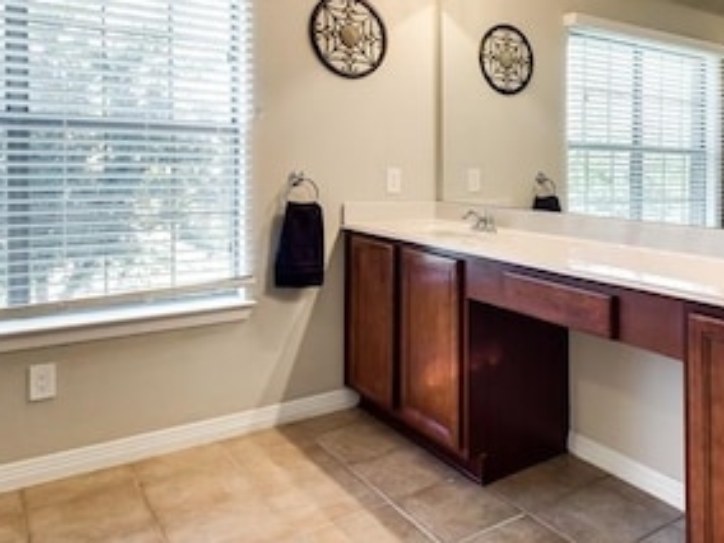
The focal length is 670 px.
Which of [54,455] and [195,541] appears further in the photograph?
[54,455]

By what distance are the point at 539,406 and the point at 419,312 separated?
58cm

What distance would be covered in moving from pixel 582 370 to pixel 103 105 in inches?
82.4

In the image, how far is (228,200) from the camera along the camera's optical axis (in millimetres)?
2904

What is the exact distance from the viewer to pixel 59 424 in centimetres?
275

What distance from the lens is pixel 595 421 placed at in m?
2.58

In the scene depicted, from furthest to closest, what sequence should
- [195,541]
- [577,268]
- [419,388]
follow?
[419,388] → [195,541] → [577,268]

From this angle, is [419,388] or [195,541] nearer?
[195,541]

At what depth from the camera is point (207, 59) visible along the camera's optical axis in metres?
2.76

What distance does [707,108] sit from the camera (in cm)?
200

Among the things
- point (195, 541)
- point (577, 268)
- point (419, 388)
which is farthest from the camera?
point (419, 388)

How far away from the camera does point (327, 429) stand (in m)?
3.07

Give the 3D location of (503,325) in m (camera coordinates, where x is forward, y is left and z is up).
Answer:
(2.49, -0.54, -0.19)

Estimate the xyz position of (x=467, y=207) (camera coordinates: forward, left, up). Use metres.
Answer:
(3.09, -0.50, 0.31)

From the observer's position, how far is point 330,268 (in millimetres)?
3156

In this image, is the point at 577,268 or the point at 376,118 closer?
the point at 577,268

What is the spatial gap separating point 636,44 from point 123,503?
94.0 inches

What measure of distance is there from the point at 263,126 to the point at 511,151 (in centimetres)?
106

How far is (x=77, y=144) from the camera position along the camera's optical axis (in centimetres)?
261

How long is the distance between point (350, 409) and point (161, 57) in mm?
1749

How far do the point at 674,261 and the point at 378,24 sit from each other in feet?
5.75

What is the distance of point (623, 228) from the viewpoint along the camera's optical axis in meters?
2.34

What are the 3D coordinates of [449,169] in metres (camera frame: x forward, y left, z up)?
(3.18, -0.43, 0.50)
